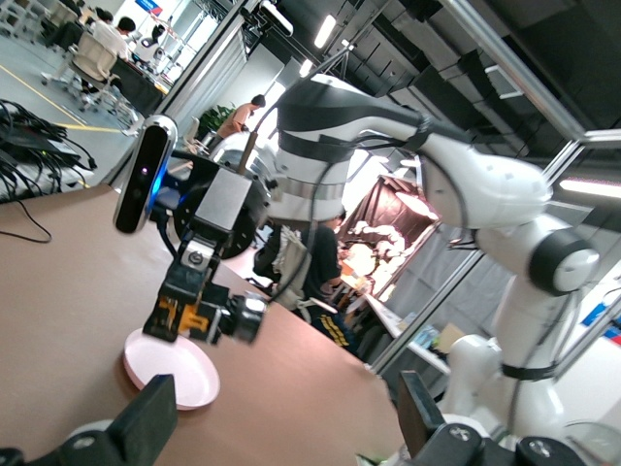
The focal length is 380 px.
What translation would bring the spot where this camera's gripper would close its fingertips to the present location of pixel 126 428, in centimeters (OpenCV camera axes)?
(-4.7, -0.4, -5.1)

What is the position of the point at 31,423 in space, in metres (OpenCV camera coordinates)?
(-0.336, 0.222, 0.445)

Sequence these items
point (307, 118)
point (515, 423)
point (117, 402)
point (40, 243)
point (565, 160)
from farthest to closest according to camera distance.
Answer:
point (565, 160) > point (40, 243) > point (515, 423) > point (117, 402) > point (307, 118)

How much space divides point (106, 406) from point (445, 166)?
57.5cm

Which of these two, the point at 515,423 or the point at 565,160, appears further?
the point at 565,160

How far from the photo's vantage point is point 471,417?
2.554ft

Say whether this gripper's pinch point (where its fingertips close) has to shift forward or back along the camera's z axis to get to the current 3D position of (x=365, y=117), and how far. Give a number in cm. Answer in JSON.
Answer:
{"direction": "forward", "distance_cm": 27.0}

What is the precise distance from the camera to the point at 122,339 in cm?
67.3

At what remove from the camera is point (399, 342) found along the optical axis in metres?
1.530

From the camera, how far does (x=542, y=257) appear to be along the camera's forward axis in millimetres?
523

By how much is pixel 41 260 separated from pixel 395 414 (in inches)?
44.96

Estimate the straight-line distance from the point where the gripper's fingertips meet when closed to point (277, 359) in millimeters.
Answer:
914

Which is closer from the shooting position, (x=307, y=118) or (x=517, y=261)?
(x=307, y=118)

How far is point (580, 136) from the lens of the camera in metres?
1.280

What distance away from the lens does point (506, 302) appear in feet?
2.145

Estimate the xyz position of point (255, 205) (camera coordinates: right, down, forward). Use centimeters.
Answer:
(-5.7, -3.1, 36.8)

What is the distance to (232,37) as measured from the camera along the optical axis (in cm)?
125.1

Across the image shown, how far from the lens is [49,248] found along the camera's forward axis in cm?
75.3

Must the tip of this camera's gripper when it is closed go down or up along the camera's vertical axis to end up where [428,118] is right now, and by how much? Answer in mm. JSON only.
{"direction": "up", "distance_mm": 212}

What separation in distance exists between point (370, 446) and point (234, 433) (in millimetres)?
462

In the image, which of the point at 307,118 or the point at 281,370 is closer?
the point at 307,118

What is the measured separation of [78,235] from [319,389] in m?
0.735

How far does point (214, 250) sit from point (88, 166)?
1.107 m

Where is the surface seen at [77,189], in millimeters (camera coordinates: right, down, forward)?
(-683, -137, 1078)

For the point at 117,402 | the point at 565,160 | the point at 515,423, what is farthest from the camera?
the point at 565,160

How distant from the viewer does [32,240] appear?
737 mm

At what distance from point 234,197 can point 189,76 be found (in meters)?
1.018
